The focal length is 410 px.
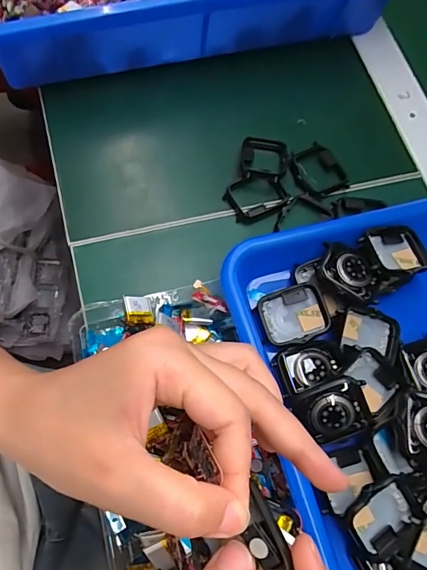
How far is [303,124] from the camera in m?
0.380

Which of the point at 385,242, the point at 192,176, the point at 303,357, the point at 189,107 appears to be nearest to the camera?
the point at 303,357

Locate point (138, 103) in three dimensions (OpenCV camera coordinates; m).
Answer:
(-0.072, -0.163, 0.389)

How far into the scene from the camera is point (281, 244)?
0.936 feet

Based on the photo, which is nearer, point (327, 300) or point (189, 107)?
point (327, 300)

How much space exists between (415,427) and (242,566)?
151 millimetres

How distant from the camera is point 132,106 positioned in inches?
15.26

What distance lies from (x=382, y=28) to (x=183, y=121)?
206 mm

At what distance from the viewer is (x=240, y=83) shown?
0.396 metres

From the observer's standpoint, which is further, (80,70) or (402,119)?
(402,119)

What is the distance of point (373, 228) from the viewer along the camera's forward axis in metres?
0.295

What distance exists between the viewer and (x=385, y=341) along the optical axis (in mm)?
284

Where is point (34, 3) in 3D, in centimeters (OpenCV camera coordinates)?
(-14.2, -21.6, 32.9)

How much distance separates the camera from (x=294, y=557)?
0.439 ft

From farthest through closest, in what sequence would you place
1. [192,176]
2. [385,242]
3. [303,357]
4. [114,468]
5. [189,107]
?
[189,107] > [192,176] > [385,242] > [303,357] > [114,468]

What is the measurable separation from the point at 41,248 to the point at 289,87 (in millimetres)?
622

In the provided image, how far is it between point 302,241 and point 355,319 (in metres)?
0.062

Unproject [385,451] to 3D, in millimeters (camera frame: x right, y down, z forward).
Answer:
(103, 103, 252)

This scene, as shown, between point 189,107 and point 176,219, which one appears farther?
point 189,107

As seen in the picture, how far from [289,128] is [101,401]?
1.017ft

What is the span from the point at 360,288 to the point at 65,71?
298 millimetres

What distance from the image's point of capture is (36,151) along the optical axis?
130.8 centimetres

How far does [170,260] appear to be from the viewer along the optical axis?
322mm
